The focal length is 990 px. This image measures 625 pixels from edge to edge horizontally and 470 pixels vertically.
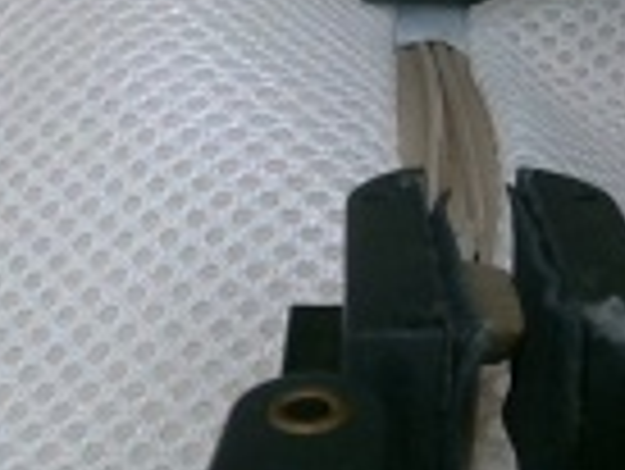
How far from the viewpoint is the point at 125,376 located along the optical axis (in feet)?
0.493

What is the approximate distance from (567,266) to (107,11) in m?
0.117

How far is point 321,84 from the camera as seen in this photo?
165 millimetres

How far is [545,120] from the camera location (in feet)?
0.526

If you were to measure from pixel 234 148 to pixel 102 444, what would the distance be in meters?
0.050

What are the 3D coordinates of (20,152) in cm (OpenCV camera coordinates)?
(-4.7, -1.4, 16.6)

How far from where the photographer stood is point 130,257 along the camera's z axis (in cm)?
15.7

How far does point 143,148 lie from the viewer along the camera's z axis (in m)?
0.164

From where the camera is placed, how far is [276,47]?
0.169 meters

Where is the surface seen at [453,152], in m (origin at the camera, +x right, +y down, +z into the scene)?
(0.023, -0.013, 0.156)

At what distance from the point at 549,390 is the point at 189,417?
7.1 cm

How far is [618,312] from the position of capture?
77 millimetres

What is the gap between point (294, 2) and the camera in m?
0.173

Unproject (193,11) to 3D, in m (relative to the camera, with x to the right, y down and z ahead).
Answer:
(-0.020, -0.039, 0.174)

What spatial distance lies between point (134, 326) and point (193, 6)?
58mm

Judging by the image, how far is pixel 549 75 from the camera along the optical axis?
0.164 meters
